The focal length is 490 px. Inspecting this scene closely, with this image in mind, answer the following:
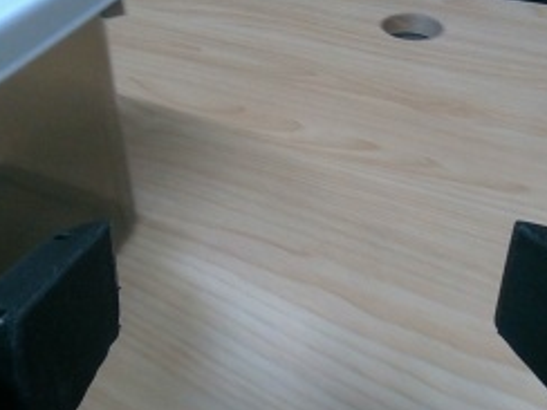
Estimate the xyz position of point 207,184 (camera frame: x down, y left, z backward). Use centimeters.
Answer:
(-1.1, 3.8, -27.6)

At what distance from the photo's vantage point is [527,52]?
37.4 centimetres

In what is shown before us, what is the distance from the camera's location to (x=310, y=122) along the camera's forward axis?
1.039 feet

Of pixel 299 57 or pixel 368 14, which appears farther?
pixel 368 14

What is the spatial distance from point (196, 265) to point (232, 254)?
19 mm

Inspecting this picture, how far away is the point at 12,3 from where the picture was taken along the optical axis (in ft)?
0.511

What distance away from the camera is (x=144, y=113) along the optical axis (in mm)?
329

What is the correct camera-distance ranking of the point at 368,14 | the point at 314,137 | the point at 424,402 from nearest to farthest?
1. the point at 424,402
2. the point at 314,137
3. the point at 368,14

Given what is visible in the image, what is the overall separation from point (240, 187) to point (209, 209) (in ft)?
0.078

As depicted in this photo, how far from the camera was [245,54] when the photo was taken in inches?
15.02

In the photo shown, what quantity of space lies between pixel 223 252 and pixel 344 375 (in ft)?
0.277

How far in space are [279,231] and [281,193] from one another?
0.092 ft

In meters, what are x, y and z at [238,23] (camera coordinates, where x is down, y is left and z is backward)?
(-0.154, 0.030, -0.419)

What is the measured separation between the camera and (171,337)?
0.208m

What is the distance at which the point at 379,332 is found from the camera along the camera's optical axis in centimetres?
20.8

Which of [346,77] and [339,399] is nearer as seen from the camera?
[339,399]

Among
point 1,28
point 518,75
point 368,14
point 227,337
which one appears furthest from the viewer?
point 368,14

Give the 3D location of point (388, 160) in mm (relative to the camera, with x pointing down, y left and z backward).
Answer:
(-26, -67, -288)

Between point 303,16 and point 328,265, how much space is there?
27.0 cm

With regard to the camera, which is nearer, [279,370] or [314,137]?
[279,370]

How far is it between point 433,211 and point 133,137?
18.6 centimetres

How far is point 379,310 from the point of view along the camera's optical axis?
216mm

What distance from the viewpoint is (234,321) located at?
21.3 centimetres
